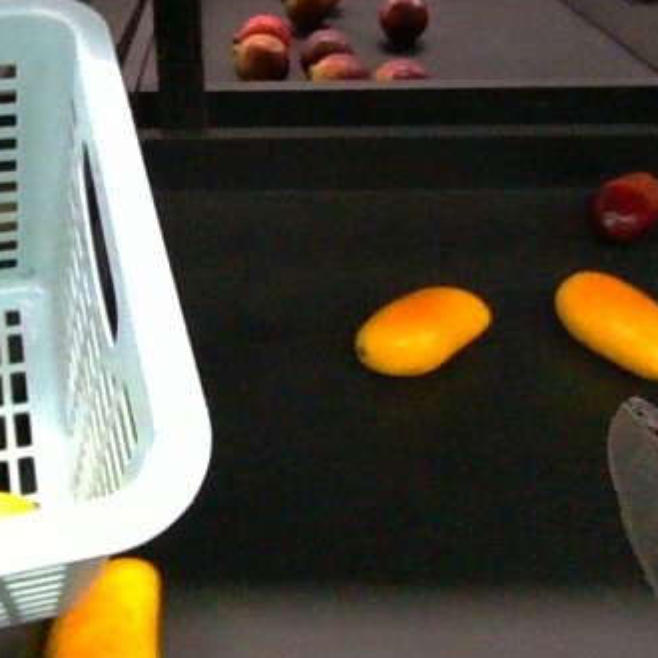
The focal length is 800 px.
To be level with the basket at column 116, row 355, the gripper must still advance 158 millimetres.
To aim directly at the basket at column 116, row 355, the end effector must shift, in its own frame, down.
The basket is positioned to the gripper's left.
